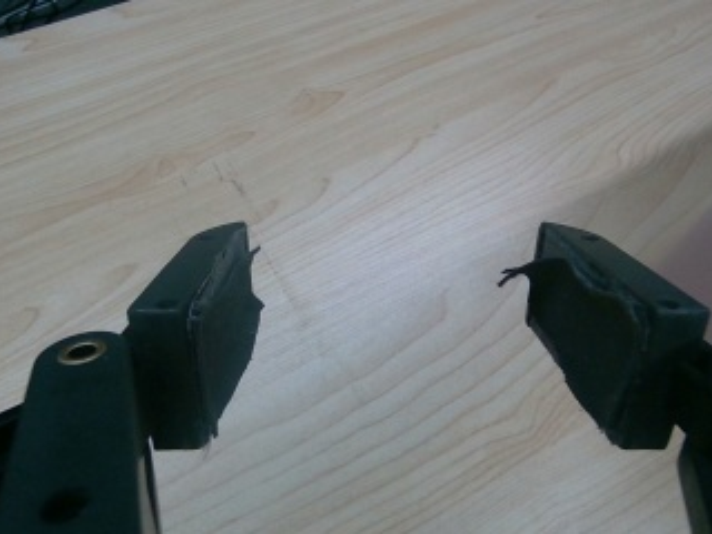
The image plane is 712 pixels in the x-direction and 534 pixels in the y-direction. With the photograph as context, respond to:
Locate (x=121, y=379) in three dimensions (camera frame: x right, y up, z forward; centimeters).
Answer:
(-3.2, -1.5, 6.6)

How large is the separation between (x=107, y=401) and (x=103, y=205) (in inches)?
9.65

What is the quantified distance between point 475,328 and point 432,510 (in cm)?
8.4

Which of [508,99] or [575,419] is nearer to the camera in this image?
[575,419]

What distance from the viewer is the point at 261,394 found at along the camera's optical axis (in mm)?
218

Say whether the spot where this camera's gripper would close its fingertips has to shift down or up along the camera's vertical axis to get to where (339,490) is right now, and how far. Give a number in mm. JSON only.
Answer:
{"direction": "down", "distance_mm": 84}

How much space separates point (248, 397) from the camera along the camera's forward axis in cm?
21.8

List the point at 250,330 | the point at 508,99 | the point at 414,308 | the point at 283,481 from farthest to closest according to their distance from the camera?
the point at 508,99
the point at 414,308
the point at 283,481
the point at 250,330

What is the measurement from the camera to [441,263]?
25.4 cm

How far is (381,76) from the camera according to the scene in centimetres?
33.1

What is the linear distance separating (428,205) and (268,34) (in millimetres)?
193

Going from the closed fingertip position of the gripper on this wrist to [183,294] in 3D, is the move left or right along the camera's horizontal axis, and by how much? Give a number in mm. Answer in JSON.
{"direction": "left", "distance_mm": 37}

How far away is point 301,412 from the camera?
0.703 ft

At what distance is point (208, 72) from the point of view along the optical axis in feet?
1.09

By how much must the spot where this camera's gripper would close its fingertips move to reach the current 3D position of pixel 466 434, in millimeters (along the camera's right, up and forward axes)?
(38, -65, 95)

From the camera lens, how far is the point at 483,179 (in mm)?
284

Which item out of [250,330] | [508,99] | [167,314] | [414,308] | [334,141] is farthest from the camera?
[508,99]

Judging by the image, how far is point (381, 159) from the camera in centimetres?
29.2

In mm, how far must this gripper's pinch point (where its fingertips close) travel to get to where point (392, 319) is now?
126

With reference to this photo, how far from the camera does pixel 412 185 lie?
282 mm

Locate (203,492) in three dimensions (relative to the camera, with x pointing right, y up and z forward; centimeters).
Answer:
(-6.3, -9.3, 19.7)

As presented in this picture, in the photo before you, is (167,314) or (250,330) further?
(250,330)

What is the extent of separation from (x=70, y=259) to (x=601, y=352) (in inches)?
10.24

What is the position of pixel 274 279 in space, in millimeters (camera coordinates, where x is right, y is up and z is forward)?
(-42, -6, 249)

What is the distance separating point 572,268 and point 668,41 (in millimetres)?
364

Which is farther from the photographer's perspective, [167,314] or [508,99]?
[508,99]

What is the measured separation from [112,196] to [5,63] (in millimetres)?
162
